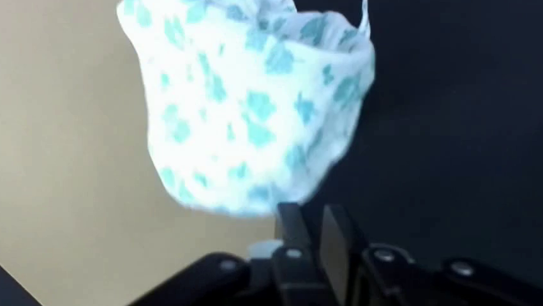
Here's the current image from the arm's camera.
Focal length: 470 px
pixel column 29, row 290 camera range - 51 centimeters
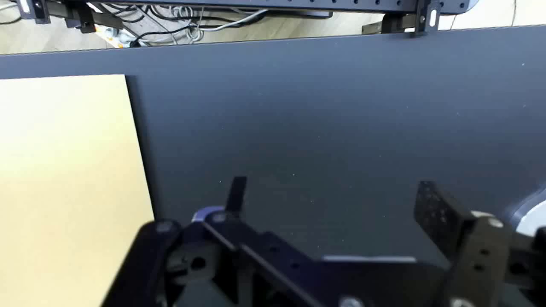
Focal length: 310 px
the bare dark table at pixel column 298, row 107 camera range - 48 centimeters
